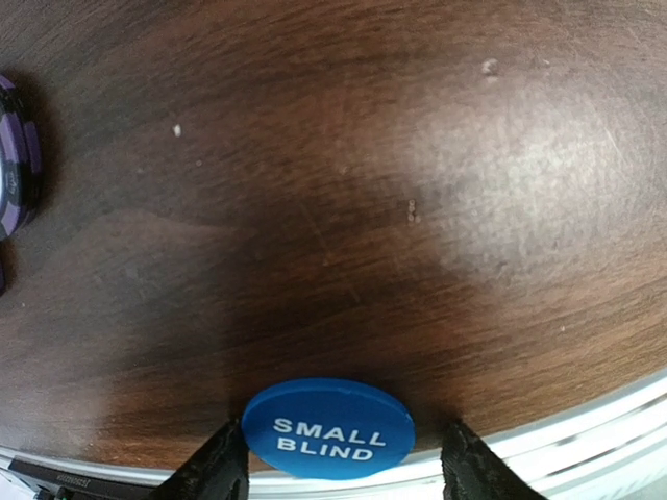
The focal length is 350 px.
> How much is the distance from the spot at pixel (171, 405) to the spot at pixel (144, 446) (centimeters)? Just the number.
3.9
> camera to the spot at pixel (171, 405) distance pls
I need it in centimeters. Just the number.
8.7
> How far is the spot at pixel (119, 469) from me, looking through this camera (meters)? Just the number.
0.118
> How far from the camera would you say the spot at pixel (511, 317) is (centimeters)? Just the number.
6.8
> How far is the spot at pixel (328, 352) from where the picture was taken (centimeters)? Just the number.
7.3
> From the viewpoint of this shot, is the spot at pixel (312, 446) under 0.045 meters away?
no
